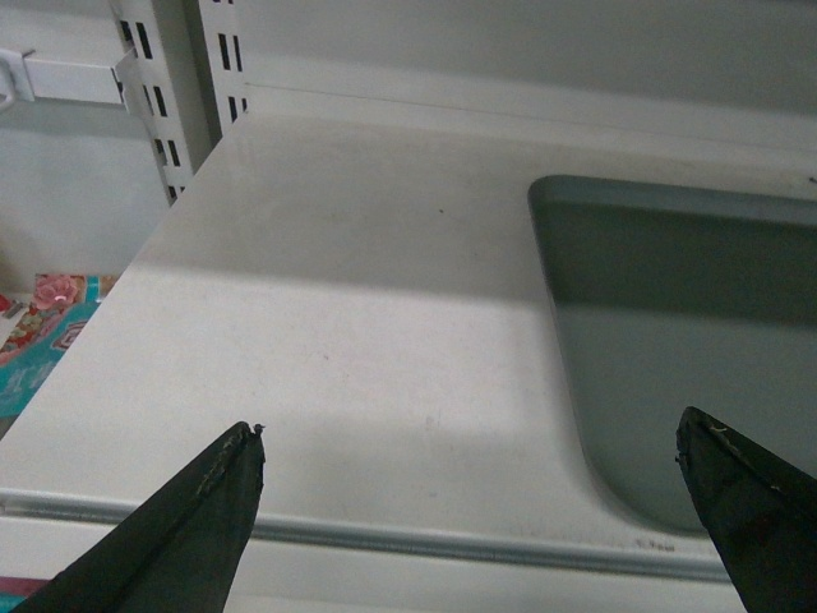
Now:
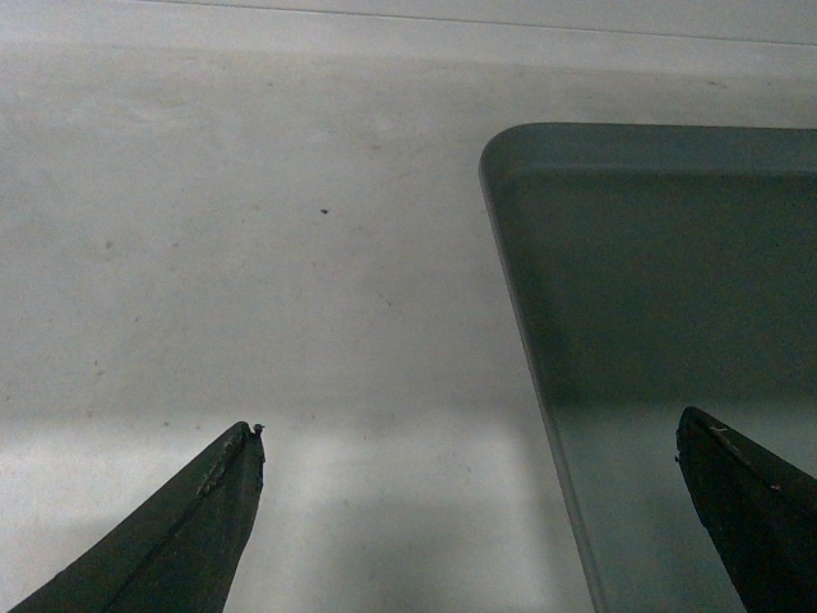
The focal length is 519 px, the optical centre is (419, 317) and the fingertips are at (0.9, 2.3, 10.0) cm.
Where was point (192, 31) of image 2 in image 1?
[362, 113]
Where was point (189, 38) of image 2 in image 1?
[361, 117]
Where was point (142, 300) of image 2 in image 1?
[352, 240]
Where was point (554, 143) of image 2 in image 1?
[571, 187]
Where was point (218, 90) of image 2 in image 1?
[379, 146]
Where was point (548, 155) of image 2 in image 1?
[567, 193]
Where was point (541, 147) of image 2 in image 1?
[563, 188]
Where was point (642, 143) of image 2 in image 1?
[625, 191]
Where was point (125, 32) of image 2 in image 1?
[327, 111]
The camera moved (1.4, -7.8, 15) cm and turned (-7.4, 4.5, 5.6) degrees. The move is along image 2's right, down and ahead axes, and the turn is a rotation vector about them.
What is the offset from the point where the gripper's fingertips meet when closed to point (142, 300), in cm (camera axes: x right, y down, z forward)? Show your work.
Match in image 1: (352, 240)
Lens distortion: small
With the camera's turn undone = (352, 240) rotated by (7.4, -4.5, -5.6) degrees = (297, 178)
Shift in x = 297 − 142 = 155 px
Pixels from centre = 297 − 419 = -122 px
Depth = (focal length × move right − pixels from centre × move ahead) / shift = (519 × 1.4 − (-122) × 15) / 155 = (726.6 − (-1830)) / 155 = 2556.6 / 155 = 16.5 cm
Right of the camera = (x − centre x) × depth / focal length = (142 − 419) × 16.5 / 519 = -8.8 cm
Down from the camera = (y − centre y) × depth / focal length = (300 − 317) × 16.5 / 519 = -0.5 cm
Offset = (right, down, depth) − fingertips = (-8.8, -0.5, 16.5) − (0.9, 2.3, 10.0) = (-9.7, -2.8, 6.5) cm
Between the fingers? no
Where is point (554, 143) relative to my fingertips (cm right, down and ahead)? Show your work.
Match in image 1: (571, 187)
Lens distortion: small
With the camera's turn undone = (571, 187) rotated by (7.4, -4.5, -5.6) degrees = (516, 103)
Shift in y = 103 − 143 = -40 px
Pixels from centre = 103 − 317 = -214 px
Depth = (focal length × move down − pixels from centre × move ahead) / shift = (519 × (-7.8) − (-214) × 15) / (-40) = (-4048.2 − (-3210)) / (-40) = -838.2 / (-40) = 21.0 cm
Right of the camera = (x − centre x) × depth / focal length = (554 − 419) × 21.0 / 519 = 5.5 cm
Down from the camera = (y − centre y) × depth / focal length = (143 − 317) × 21.0 / 519 = -7.0 cm
Offset = (right, down, depth) − fingertips = (5.5, -7.0, 21.0) − (0.9, 2.3, 10.0) = (4.6, -9.3, 11.0) cm
Between the fingers? no
